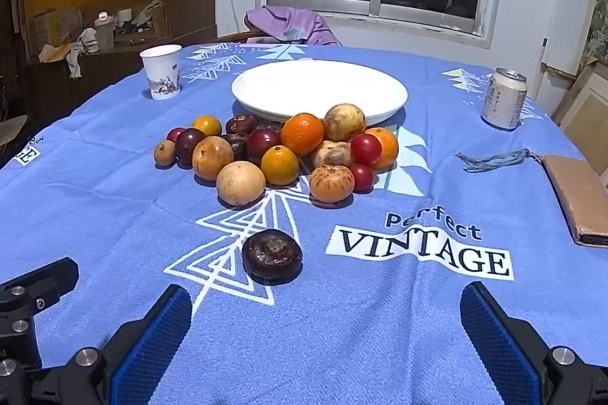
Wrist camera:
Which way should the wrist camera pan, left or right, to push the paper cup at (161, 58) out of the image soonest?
right
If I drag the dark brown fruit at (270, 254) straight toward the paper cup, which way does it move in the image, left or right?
left
